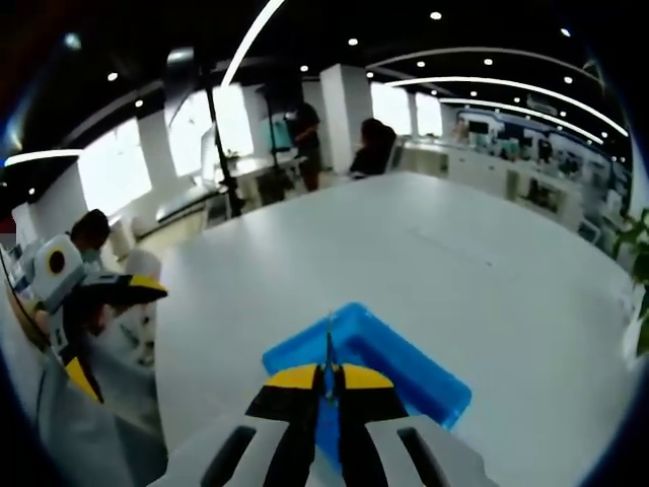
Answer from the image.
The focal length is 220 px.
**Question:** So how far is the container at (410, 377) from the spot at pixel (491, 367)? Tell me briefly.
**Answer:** Somewhere around 11.6 cm.

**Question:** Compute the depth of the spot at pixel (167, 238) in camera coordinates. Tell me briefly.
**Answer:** 255.8 cm, roughly.

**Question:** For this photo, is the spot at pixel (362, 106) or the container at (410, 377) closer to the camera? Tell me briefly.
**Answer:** The container at (410, 377), it seems.

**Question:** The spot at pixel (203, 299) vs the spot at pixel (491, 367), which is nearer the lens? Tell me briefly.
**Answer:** Looks like the spot at pixel (491, 367).

